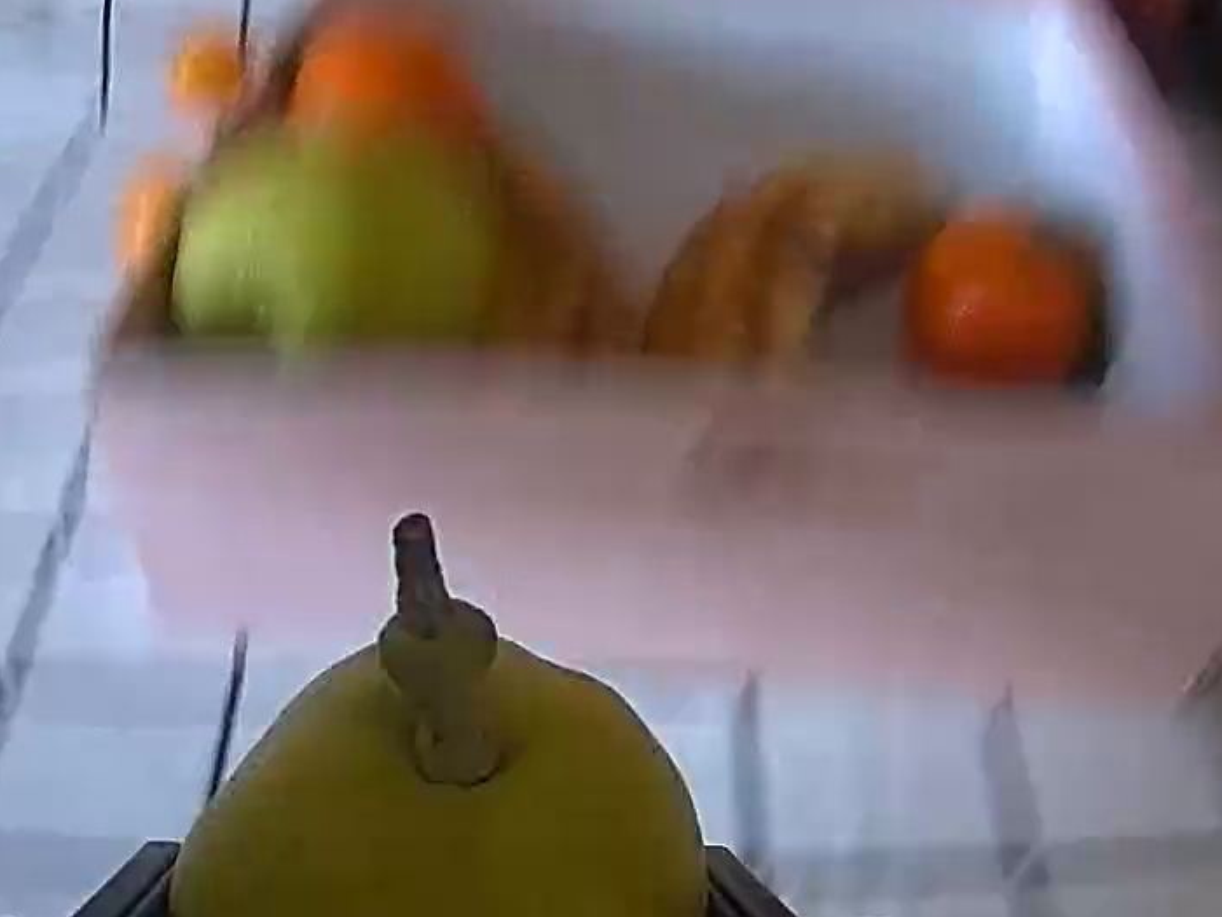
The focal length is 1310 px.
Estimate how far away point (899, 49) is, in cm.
31.3
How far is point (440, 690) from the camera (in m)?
0.10
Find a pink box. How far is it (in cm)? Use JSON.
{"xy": [866, 523], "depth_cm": 19.3}
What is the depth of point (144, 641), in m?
0.25
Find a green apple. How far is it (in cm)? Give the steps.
Pixel: (313, 238)
Opposite edges: (180, 236), (497, 244)
Span in pixels = sqrt((497 - 180)**2 + (244 - 236)**2) = 317 px
Actual span ~ 5.6 cm
Distance from the camera = focal length * actual span / span in pixels = 1310 * 5.6 / 317 = 23.1 cm
